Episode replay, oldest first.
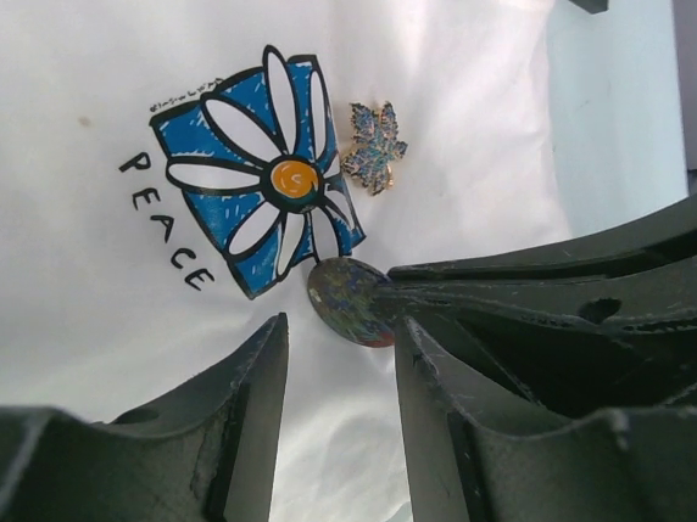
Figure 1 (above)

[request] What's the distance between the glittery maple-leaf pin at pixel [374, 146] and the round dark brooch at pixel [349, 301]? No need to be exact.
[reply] About 7 centimetres.
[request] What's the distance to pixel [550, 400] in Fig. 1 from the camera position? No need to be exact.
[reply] About 12 centimetres.
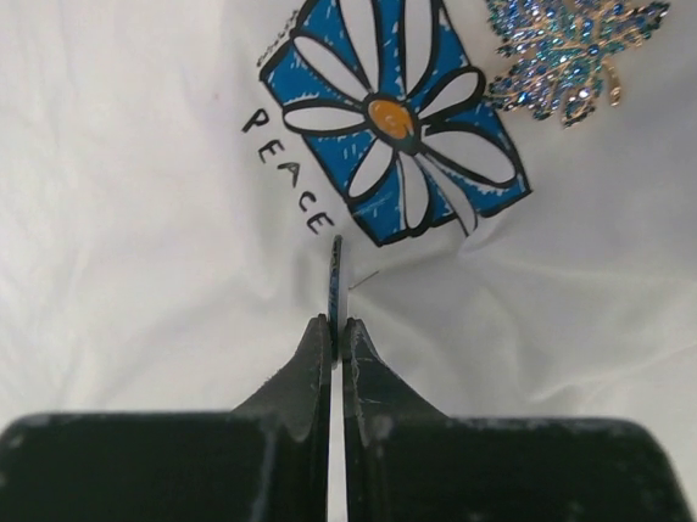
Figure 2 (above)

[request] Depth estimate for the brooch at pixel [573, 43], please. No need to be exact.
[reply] About 12 centimetres.
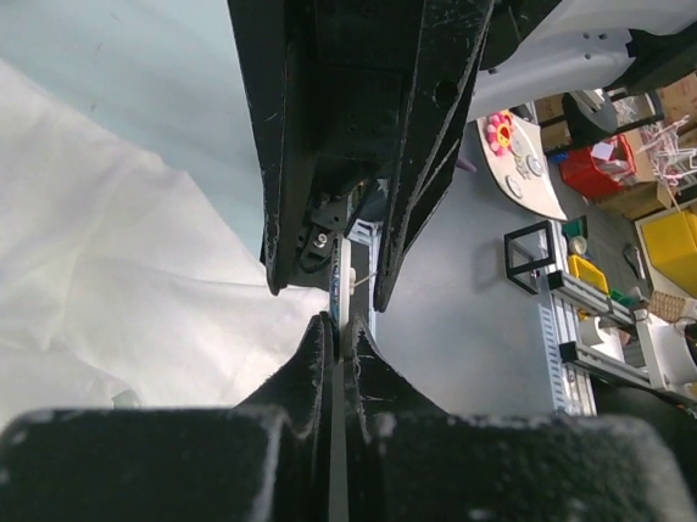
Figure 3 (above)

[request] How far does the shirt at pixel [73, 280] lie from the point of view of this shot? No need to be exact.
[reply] About 32 centimetres.
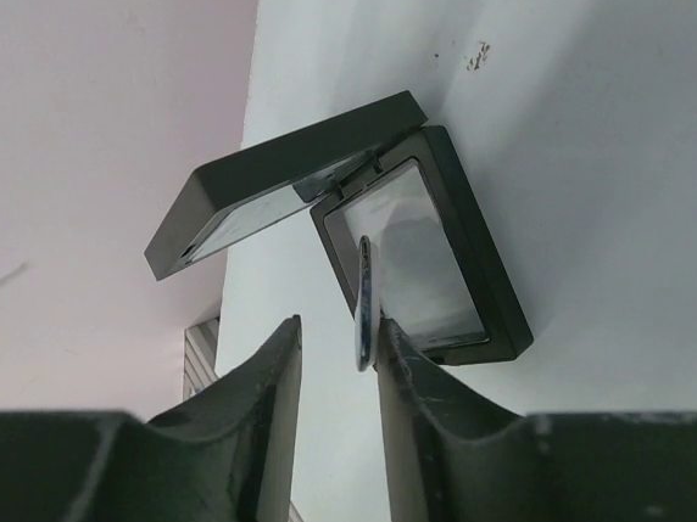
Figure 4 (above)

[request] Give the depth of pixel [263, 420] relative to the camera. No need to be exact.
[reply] About 7 centimetres.
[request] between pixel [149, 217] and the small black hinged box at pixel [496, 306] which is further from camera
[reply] Pixel [149, 217].
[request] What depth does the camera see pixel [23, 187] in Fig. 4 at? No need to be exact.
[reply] About 23 centimetres.
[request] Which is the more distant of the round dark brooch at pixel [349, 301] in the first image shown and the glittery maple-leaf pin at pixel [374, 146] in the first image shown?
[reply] The glittery maple-leaf pin.
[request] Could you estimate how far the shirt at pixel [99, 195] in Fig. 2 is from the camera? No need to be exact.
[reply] About 21 centimetres.
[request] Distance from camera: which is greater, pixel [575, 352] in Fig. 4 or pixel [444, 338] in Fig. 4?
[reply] Pixel [444, 338] in Fig. 4.
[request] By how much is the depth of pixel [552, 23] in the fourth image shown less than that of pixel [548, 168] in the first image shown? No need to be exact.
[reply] 19 centimetres.
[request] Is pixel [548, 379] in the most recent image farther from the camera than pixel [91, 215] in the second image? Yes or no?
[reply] No.
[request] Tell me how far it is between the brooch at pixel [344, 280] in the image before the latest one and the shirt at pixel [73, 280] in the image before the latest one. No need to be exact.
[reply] About 25 centimetres.
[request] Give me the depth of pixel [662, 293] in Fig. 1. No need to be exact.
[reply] About 10 centimetres.
